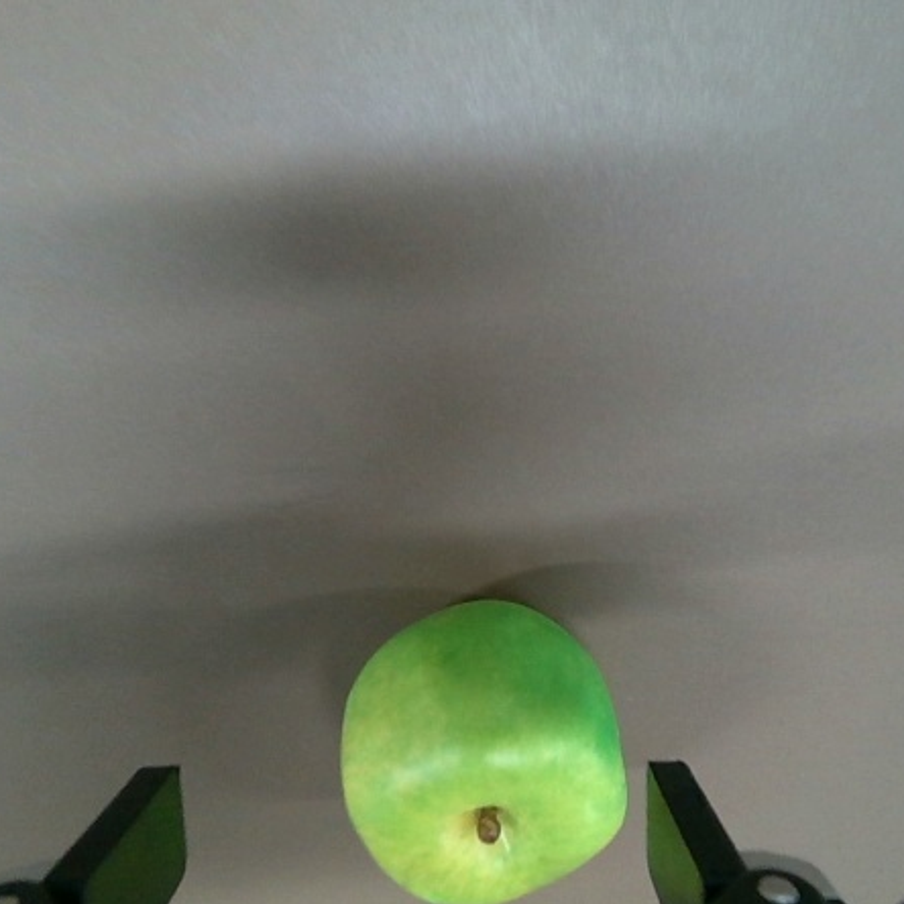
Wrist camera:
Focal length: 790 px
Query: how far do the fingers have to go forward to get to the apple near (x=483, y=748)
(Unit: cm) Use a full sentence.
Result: The forward distance from the fingertips along the gripper's pointing direction to the apple near (x=483, y=748) is 3 centimetres.
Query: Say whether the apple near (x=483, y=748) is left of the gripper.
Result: No.
